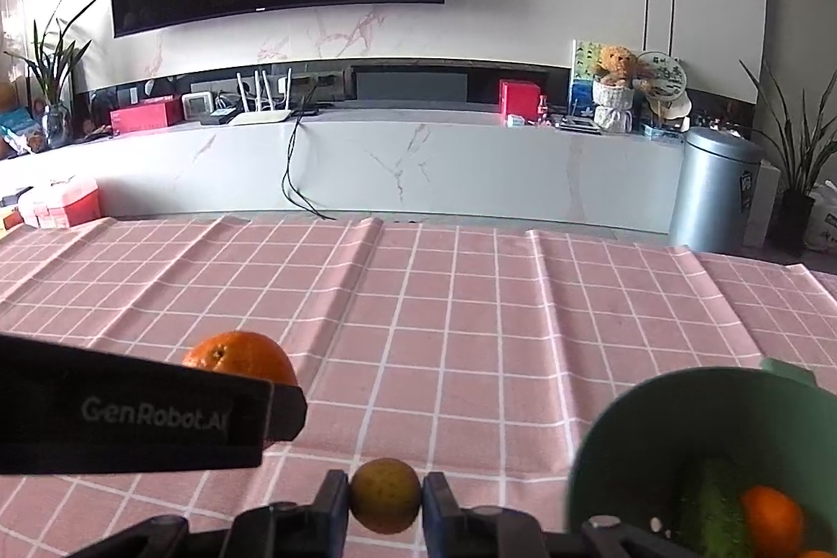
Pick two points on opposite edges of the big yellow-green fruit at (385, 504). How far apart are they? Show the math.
True size ≈ 2.1 cm
Endpoints: (385, 458), (385, 534)
Size in the image = 534 − 458 = 76 px
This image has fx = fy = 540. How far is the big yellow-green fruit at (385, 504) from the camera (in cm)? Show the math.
Distance from the camera = focal length × true size / size in the image = 540 × 2.1 / 76 = 14.9 cm
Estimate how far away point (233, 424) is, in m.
0.10
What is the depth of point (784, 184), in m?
1.52
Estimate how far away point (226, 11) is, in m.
1.50
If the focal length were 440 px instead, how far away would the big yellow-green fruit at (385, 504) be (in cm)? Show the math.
Distance from the camera = focal length × true size / size in the image = 440 × 2.1 / 76 = 12.2 cm
